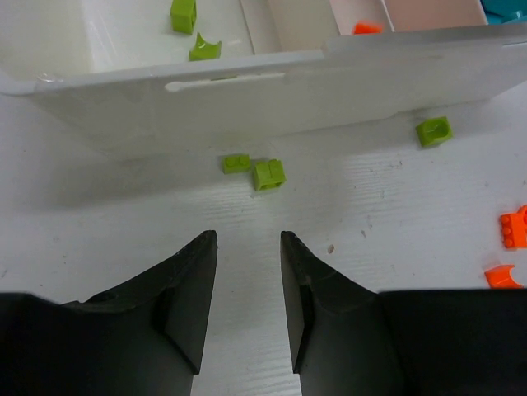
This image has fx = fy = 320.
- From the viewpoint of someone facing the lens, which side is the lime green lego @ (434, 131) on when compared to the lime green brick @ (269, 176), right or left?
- Left.
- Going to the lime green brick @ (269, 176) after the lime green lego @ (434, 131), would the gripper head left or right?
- Left.
